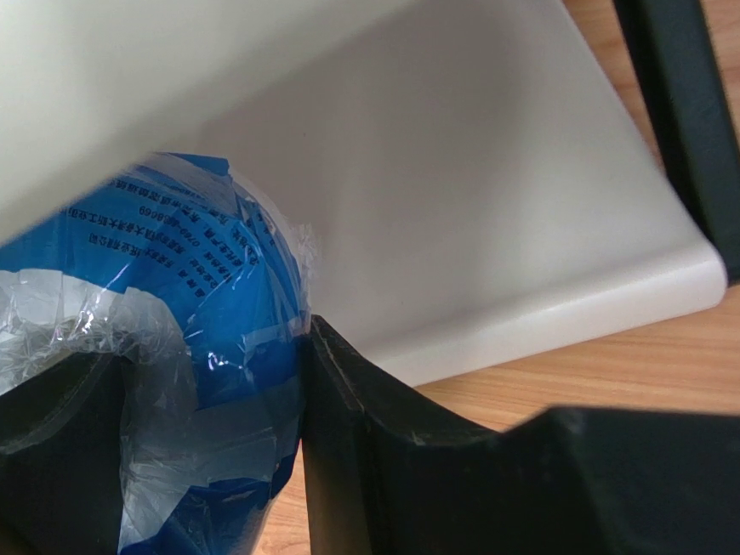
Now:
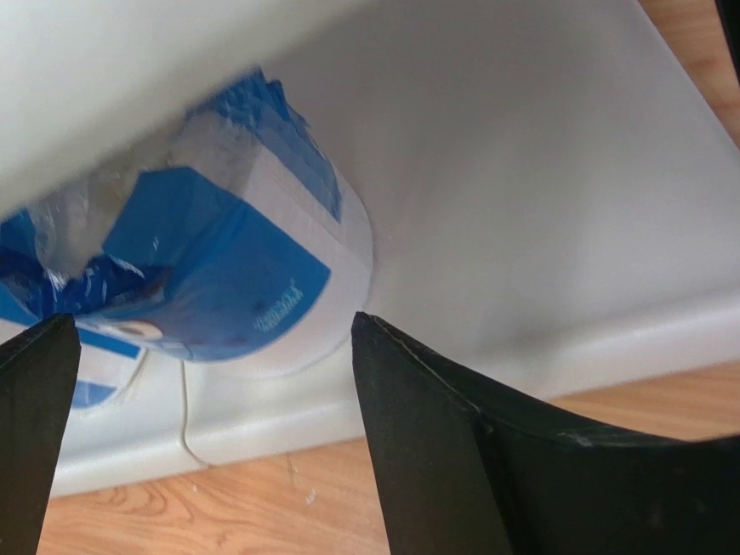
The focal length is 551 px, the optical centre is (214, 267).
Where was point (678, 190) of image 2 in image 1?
[583, 171]
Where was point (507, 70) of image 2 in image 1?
[432, 52]
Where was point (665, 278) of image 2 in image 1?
[572, 255]
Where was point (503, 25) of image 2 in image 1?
[428, 6]
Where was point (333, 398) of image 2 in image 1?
hidden
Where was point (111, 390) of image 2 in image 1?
hidden
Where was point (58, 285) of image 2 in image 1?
moved
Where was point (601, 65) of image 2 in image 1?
[517, 48]
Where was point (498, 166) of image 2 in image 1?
[425, 149]
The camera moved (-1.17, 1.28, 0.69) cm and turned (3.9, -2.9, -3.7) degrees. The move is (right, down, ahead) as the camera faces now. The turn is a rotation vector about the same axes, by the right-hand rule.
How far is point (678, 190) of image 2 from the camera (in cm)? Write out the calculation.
Same point in image 1: (583, 171)
Lens distortion: small
With the camera's turn undone = (583, 171) rotated by (-3.9, 2.9, 3.7) degrees = (626, 232)
Parallax in x = 626 - 678 = -52 px
Pixels from centre = 626 - 214 = 412 px
Depth = (focal length × move right - pixels from centre × move ahead) / parallax = (551 × (-1.17) - 412 × 0.69) / (-52) = (-644.67 - 284.28) / (-52) = -928.95 / (-52) = 17.9 cm
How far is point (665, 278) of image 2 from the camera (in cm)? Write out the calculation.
Same point in image 1: (572, 255)
Lens distortion: small
With the camera's turn undone = (572, 255) rotated by (-3.9, 2.9, 3.7) degrees = (613, 318)
Parallax in x = 613 - 665 = -52 px
Pixels from centre = 613 - 214 = 399 px
Depth = (focal length × move right - pixels from centre × move ahead) / parallax = (551 × (-1.17) - 399 × 0.69) / (-52) = (-644.67 - 275.31) / (-52) = -919.98 / (-52) = 17.7 cm
